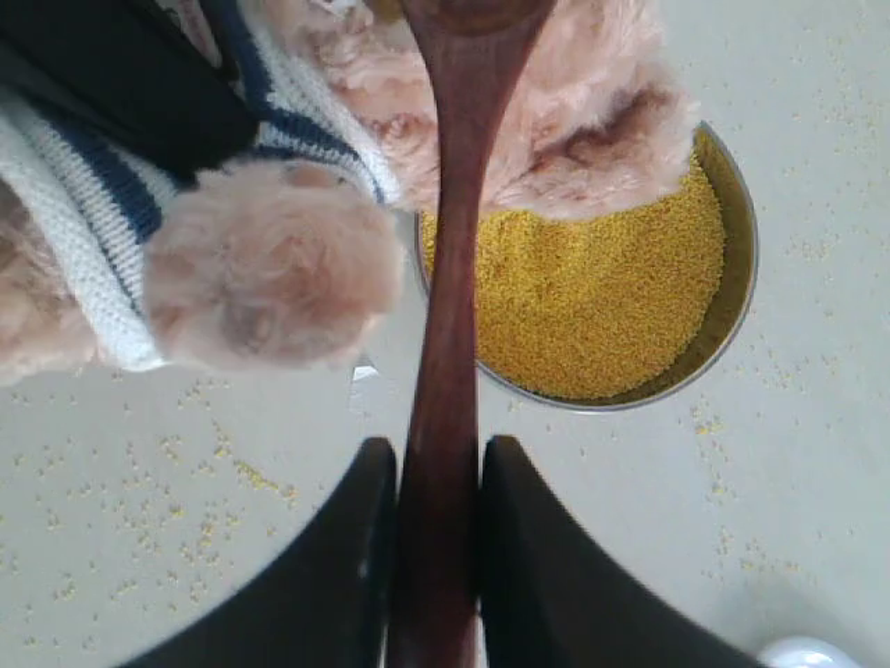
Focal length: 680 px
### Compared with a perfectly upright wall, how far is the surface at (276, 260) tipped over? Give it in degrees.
81 degrees

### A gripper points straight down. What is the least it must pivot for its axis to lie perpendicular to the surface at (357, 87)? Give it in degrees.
67 degrees

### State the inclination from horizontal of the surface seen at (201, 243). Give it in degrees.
21 degrees

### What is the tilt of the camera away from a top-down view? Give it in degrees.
10 degrees

